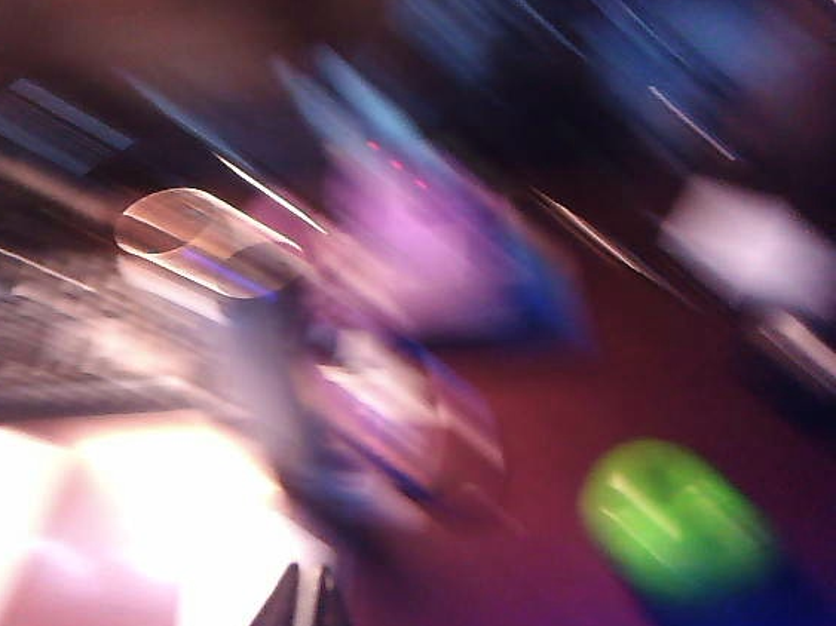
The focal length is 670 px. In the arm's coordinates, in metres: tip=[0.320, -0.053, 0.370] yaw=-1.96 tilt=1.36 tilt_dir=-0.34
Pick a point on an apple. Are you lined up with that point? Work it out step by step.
Apple: at (676, 518)
Spot straight below the gripper: below the image
Offset right in the image ≈ 0.119 m
Offset up in the image ≈ 0.147 m
Image right, in the arm's axes = (cos(yaw), sin(yaw)) = (cos(-1.96), sin(-1.96)) = (-0.379, -0.925)
Image up, in the arm's axes = (-sin(yaw), cos(yaw)) = (0.925, -0.379)
Move = offset right × image right + offset up × image up = 0.119 × (-0.379, -0.925) + 0.147 × (0.925, -0.379) = (0.091, -0.166) m
Goal = tip + move = (0.320, -0.053) + (0.091, -0.166) = (0.411, -0.219) m
Length of the move = √(0.091² + (-0.166)²) = 0.189 m
Lined up (within 0.02 m)? 0.189 ≥ 0.02, so no
